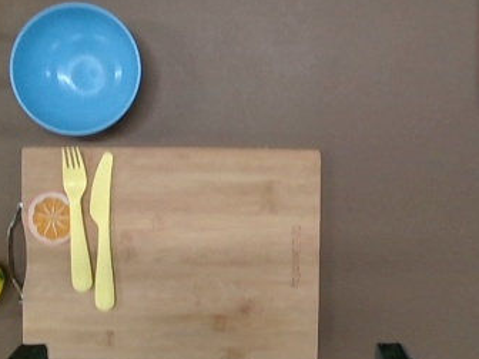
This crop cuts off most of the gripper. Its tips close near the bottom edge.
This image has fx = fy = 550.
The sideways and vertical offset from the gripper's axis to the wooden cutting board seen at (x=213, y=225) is 3cm left and 6cm down.
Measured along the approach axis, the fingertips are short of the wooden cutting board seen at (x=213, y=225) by 44cm.
